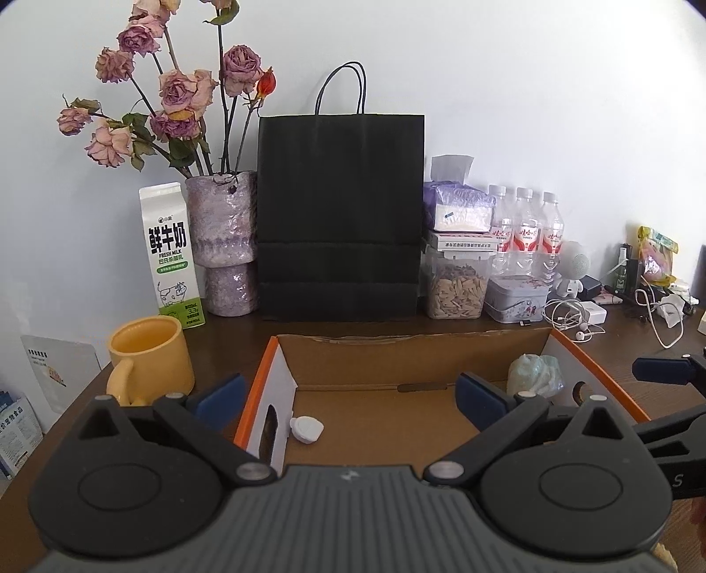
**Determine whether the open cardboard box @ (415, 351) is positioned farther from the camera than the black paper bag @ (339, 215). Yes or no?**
No

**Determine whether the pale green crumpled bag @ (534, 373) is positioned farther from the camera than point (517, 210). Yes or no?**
No

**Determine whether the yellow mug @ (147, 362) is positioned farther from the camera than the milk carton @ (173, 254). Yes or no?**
No

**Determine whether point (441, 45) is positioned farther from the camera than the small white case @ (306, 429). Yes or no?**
Yes

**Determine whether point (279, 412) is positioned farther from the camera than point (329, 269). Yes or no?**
No

